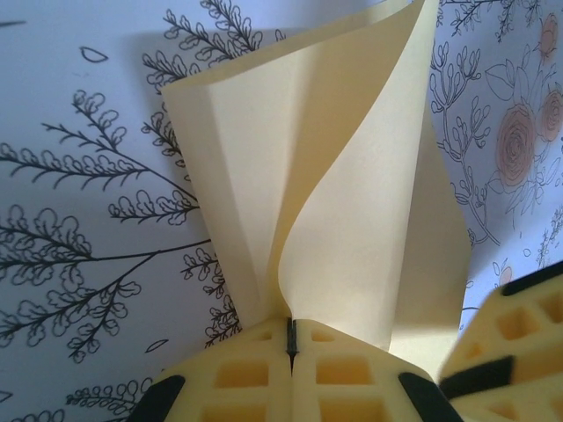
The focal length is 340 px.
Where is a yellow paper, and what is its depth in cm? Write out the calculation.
Position in the image: (297, 132)
Opposite edges: (268, 317), (301, 34)
Apparent size = √((301 − 268)² + (317 − 34)²) = 285 px
Actual size ≈ 7.2 cm
Depth = focal length × actual size / apparent size = 340 × 7.2 / 285 = 8.6 cm
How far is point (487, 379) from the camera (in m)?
0.093
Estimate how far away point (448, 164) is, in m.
0.130
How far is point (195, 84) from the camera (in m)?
0.068
